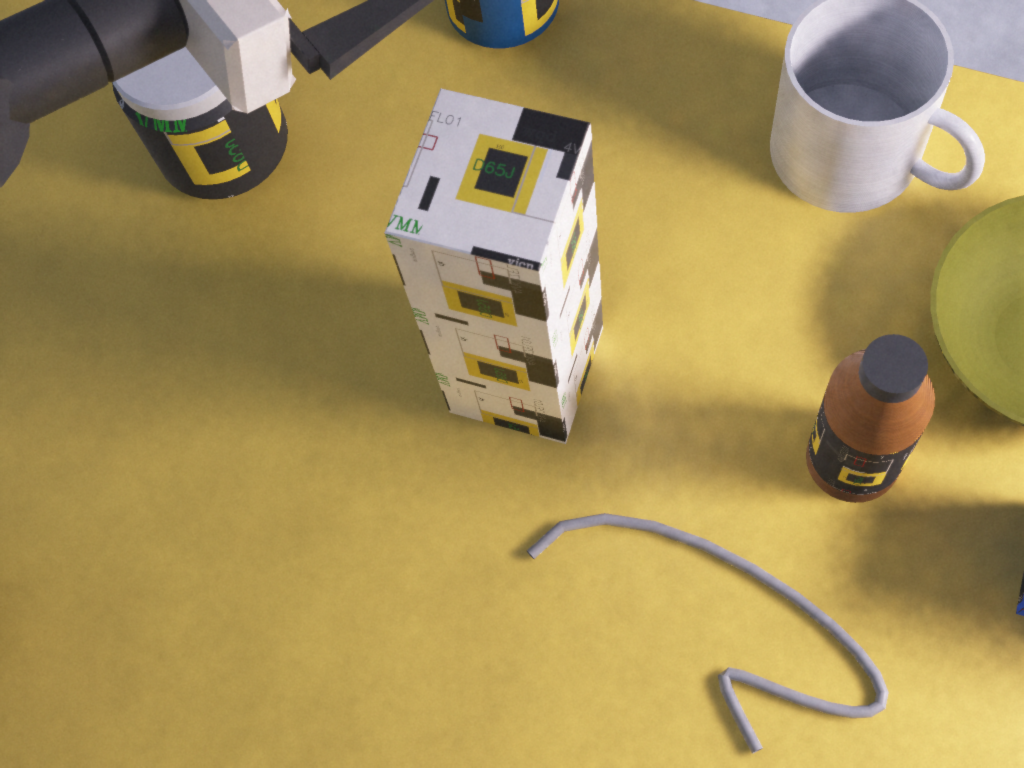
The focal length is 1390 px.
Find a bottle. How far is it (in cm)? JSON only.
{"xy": [870, 419], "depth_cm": 67.3}
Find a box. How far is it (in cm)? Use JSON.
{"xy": [503, 260], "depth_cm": 59.4}
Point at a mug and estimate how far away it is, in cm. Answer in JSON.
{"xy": [868, 84], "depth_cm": 86.0}
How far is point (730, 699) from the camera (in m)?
0.732
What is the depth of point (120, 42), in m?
0.576
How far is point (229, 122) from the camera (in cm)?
80.8
